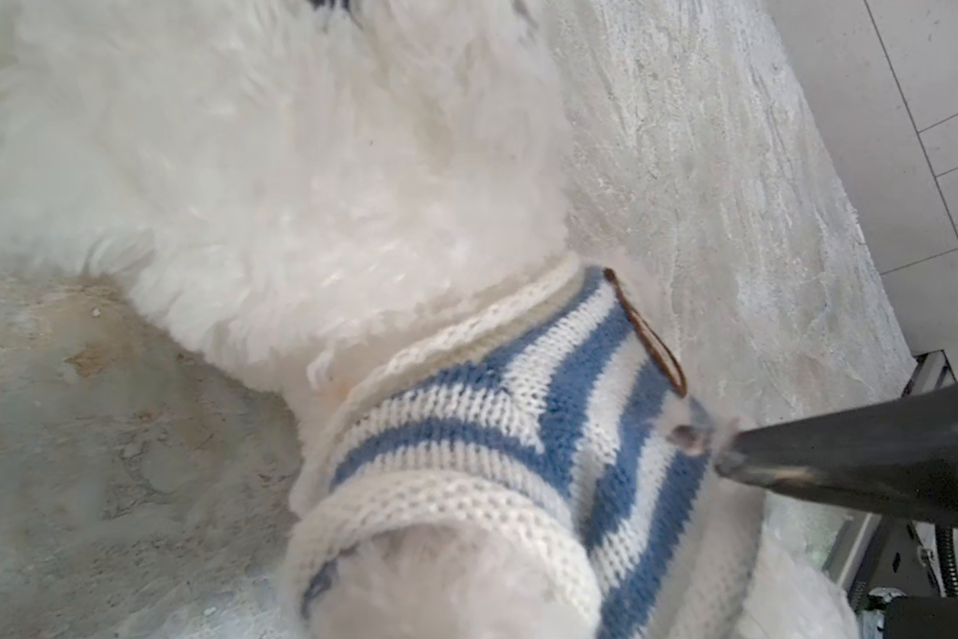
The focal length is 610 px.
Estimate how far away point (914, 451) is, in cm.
10.5
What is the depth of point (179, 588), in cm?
15.8
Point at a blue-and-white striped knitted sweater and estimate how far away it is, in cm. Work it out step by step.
Pixel: (541, 410)
Endpoints: (438, 363), (724, 636)
Span in pixels = sqrt((724 - 438)**2 + (636 - 363)**2) = 395 px
Real span ~ 7.1 cm
Depth = focal length * real span / span in pixels = 610 * 7.1 / 395 = 11.0 cm
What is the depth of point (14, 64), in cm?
10.0
